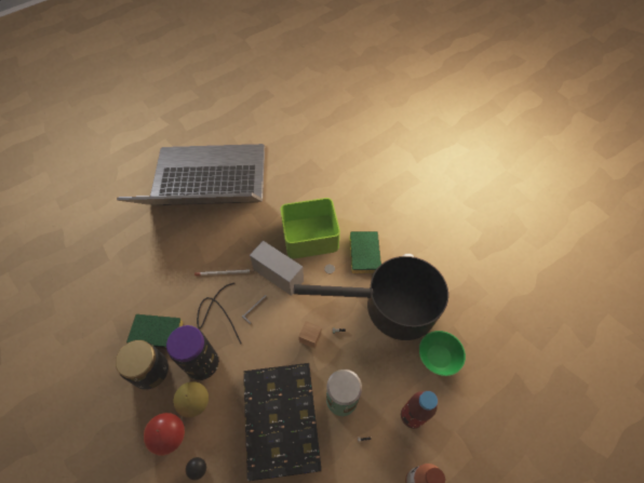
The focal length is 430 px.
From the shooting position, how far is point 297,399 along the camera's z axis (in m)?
0.877

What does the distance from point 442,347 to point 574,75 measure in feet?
3.618

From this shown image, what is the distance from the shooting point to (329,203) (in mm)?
1103

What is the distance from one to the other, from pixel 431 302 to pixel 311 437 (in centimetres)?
41.1

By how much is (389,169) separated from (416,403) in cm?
68.6

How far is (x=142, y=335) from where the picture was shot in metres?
0.950

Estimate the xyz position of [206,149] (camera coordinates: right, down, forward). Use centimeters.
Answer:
(-34.3, -27.3, 126.5)

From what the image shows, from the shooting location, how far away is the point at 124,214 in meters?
1.155

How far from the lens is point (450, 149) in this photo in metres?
1.280

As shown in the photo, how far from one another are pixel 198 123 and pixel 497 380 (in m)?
1.101

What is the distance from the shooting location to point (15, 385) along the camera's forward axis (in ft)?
3.003

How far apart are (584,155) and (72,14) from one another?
1.895 meters

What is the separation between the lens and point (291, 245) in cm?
102.8

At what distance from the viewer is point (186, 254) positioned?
108.9 centimetres

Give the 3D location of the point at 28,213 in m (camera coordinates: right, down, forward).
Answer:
(-0.806, -0.077, 1.157)

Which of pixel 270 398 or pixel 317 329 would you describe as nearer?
pixel 270 398

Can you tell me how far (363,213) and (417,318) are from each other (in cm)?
32.1

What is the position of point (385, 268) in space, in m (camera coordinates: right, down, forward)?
(0.147, 0.063, 0.997)

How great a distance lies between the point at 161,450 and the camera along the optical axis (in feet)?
2.622
